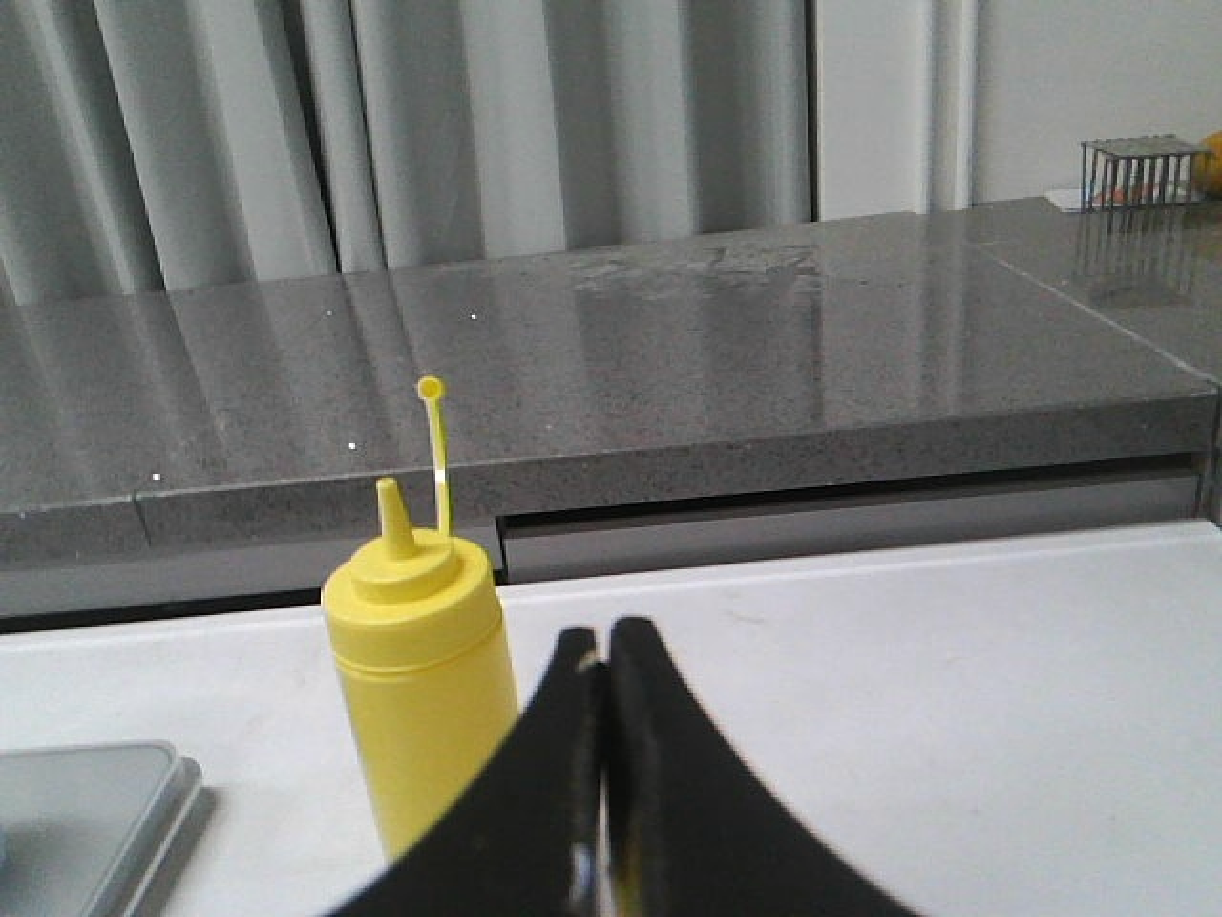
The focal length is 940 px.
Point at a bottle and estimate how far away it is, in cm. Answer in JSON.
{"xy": [413, 606], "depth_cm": 32.5}
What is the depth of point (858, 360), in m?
0.687
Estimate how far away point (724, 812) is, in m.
0.073
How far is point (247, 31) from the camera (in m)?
1.045
